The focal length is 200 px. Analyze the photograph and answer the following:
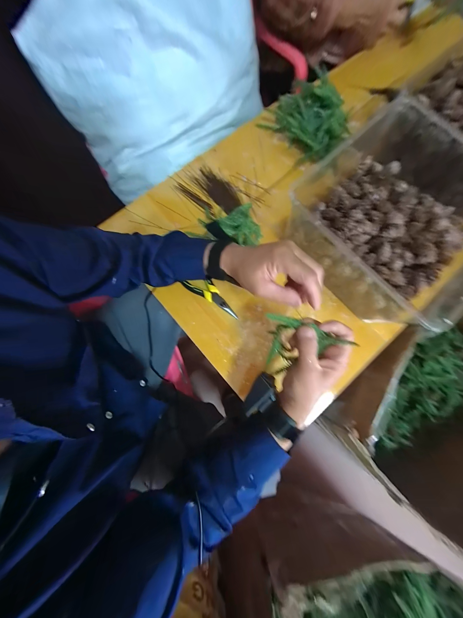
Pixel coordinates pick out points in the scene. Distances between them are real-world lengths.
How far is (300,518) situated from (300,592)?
199 mm

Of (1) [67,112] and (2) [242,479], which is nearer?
(2) [242,479]

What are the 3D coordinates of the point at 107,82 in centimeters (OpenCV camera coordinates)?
(-23.4, -42.9, 38.2)

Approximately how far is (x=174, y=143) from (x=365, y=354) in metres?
0.633

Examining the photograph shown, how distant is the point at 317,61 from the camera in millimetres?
586

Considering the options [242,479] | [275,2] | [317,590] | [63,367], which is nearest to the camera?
[63,367]

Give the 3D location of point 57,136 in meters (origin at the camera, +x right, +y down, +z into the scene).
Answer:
(-0.432, -0.429, 0.501)

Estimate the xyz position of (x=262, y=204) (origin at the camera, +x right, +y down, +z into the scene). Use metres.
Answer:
(0.073, -0.243, 0.471)

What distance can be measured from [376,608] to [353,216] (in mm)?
689

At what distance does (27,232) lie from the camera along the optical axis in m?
0.227

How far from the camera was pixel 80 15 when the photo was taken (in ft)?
1.100

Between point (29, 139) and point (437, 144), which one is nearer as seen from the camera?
point (437, 144)

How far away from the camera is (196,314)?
16.58 inches

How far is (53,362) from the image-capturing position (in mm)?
214

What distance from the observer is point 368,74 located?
1.797ft

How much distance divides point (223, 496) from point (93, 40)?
792 millimetres

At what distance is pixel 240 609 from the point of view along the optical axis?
0.402m

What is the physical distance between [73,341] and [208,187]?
42.0 centimetres

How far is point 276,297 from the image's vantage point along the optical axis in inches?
10.58

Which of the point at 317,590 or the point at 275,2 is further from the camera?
the point at 275,2

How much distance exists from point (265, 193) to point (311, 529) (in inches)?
32.11

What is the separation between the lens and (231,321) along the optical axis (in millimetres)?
416

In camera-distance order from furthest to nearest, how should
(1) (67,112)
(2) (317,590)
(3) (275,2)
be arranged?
(3) (275,2) > (1) (67,112) > (2) (317,590)
